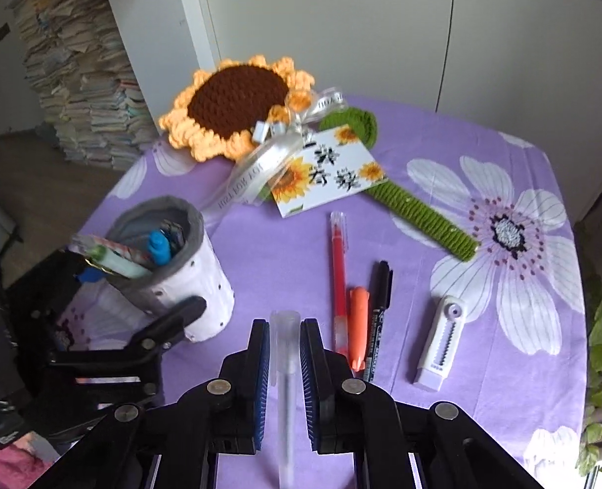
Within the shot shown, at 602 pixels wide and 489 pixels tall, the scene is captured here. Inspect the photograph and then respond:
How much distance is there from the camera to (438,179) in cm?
31.8

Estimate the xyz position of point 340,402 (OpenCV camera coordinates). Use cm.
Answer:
(1.2, 4.4, 7.6)

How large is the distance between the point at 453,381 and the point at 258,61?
0.460 m

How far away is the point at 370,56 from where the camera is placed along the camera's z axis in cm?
53.8

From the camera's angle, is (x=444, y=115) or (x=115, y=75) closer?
(x=444, y=115)

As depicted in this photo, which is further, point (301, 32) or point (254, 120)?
point (301, 32)

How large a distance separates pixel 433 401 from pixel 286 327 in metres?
0.149

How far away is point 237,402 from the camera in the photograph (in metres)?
0.075

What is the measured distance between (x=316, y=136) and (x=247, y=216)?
114 millimetres

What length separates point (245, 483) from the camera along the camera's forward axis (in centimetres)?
16.3

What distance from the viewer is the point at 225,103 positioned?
12.60 inches

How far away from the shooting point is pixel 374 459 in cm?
5.2

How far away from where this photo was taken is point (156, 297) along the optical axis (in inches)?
6.37

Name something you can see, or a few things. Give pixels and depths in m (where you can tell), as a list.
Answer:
- card (326, 178): 0.287 m
- clear white pen (285, 386)
- white correction tape (442, 341): 0.203 m
- crochet sunflower (237, 104): 0.320 m
- orange highlighter (358, 327): 0.219 m
- red pen (338, 272): 0.253 m

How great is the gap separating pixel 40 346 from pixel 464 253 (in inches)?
12.81

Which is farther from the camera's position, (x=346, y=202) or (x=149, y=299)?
(x=346, y=202)

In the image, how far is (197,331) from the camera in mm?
214

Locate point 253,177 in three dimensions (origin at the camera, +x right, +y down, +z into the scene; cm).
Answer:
(-4.3, -6.2, 27.5)
